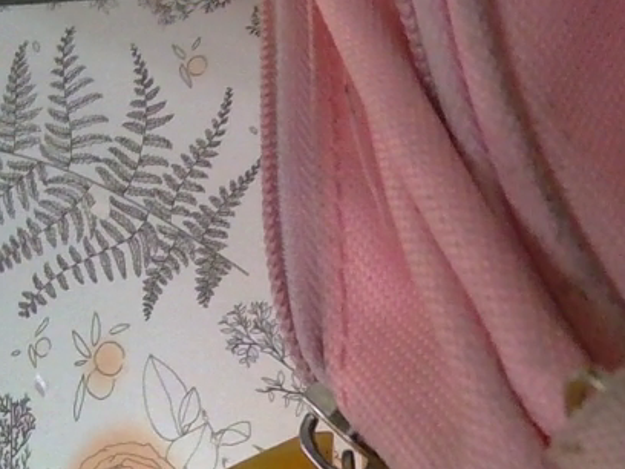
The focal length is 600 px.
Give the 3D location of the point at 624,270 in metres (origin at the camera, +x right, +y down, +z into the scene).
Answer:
(0.034, 0.004, 0.063)

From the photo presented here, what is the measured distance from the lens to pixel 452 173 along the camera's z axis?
0.217 ft

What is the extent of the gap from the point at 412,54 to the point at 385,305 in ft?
0.101

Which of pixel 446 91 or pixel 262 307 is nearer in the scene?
pixel 446 91

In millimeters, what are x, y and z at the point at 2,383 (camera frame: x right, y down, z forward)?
(-99, 48, 194)

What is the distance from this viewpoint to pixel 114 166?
0.203 meters

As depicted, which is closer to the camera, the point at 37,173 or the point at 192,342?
the point at 192,342

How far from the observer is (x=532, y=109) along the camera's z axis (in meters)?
0.067

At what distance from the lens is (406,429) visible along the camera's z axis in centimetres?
6.5

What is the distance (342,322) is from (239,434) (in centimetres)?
11.1

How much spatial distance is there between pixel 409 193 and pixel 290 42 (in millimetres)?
30

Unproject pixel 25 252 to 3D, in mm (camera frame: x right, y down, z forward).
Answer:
(-96, 6, 204)

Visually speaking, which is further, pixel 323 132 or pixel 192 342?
pixel 192 342

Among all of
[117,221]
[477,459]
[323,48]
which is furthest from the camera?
[117,221]

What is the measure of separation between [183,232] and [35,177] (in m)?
0.062

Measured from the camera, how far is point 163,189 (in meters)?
0.196

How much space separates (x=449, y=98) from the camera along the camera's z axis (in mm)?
69

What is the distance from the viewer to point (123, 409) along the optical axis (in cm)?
18.1

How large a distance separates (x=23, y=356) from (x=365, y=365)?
0.161 metres

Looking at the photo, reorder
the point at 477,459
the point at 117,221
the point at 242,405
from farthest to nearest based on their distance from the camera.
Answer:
1. the point at 117,221
2. the point at 242,405
3. the point at 477,459

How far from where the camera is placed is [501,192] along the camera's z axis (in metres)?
0.067

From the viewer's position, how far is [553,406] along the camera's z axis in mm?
57

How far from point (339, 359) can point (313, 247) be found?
0.046 ft
